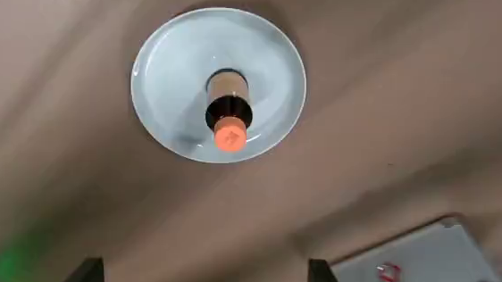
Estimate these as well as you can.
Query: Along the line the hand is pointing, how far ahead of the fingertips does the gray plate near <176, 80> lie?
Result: 22.6 cm
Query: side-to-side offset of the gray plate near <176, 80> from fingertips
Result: 4.9 cm to the left
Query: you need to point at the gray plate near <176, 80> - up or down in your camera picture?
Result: up
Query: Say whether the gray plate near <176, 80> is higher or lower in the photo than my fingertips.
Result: higher
